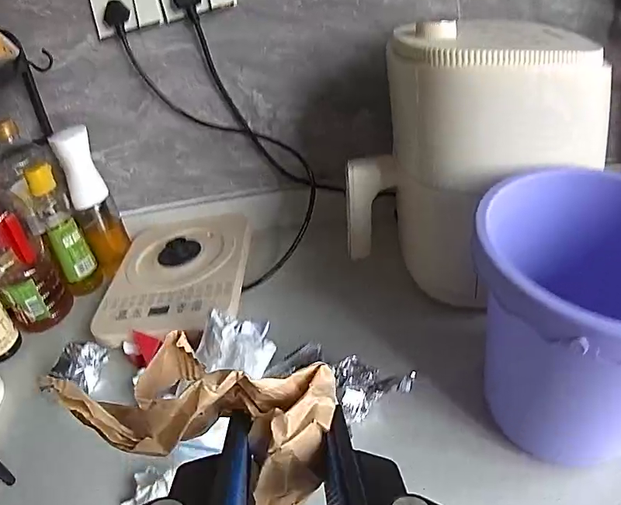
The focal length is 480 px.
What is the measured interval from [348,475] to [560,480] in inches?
11.98

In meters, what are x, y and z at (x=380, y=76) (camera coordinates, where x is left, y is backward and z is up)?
(-0.088, -0.557, 0.217)

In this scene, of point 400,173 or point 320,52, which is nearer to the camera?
point 400,173

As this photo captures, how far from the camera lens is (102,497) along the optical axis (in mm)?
335

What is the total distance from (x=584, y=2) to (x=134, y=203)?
0.680m

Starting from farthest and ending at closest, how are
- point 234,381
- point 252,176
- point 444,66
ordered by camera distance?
point 252,176, point 444,66, point 234,381

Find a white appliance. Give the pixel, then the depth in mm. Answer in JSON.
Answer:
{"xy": [500, 138], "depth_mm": 354}

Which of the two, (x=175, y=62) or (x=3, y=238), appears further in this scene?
(x=175, y=62)

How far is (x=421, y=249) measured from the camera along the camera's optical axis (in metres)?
0.458

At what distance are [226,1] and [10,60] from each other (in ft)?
0.906

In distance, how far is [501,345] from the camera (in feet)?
0.986

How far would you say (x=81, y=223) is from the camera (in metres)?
0.578

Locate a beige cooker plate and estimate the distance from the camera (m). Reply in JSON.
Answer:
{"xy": [174, 278], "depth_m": 0.541}

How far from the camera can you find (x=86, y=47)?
20.64 inches

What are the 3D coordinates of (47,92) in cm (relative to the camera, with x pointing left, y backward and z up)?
(35.1, -55.3, 22.6)

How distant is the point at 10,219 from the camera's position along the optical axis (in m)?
0.473

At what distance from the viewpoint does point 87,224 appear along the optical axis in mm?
581

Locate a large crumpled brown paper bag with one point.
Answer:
[205, 402]

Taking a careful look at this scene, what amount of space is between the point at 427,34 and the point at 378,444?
35.0 cm

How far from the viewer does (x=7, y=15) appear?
0.484m
